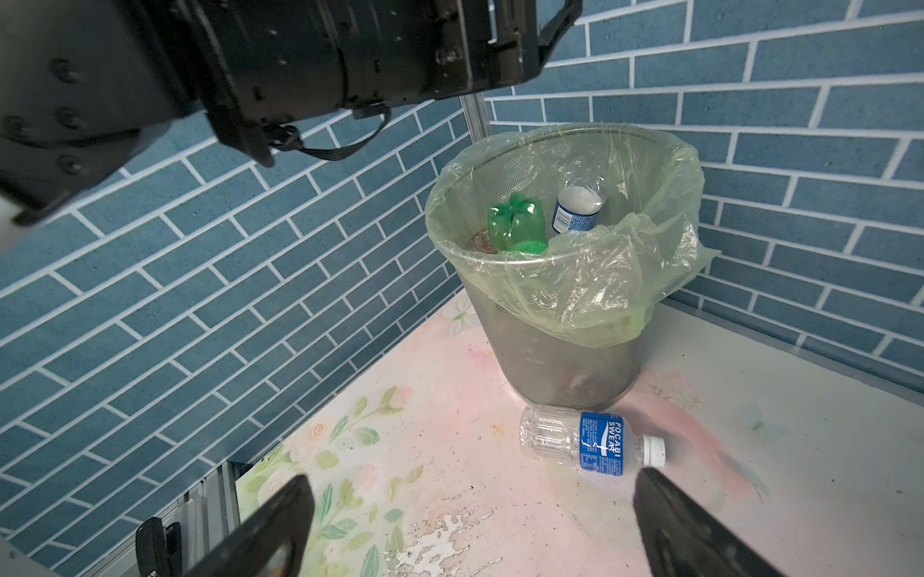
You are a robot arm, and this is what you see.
fingers to the green bottle forward along the approach axis ... 35 cm
the green bottle lateral offset from jaws ... Right 6 cm
